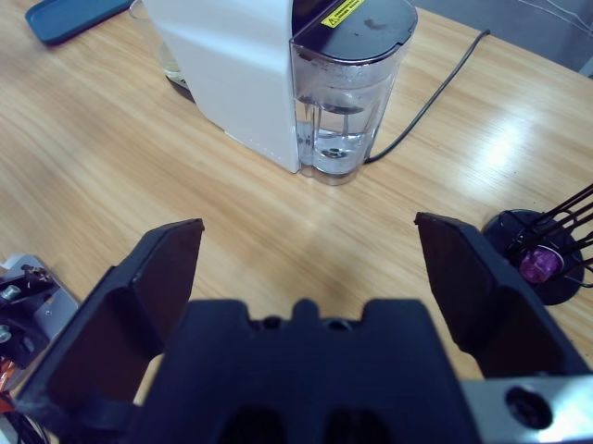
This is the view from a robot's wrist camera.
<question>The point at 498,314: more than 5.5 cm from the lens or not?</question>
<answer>yes</answer>
